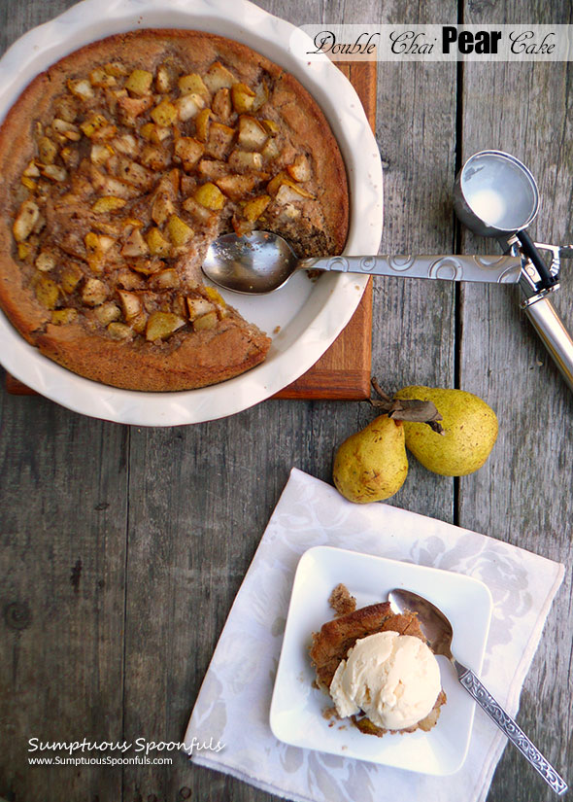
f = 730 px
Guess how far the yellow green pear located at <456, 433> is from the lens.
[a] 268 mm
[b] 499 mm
[b] 499 mm
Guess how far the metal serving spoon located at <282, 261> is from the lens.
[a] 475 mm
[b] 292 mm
[a] 475 mm
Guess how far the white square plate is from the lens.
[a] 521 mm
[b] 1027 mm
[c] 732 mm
[a] 521 mm
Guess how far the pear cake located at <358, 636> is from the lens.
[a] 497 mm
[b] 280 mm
[a] 497 mm
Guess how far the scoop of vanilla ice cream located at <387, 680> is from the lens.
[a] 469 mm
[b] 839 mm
[a] 469 mm
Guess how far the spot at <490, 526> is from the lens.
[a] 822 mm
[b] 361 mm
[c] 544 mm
[c] 544 mm
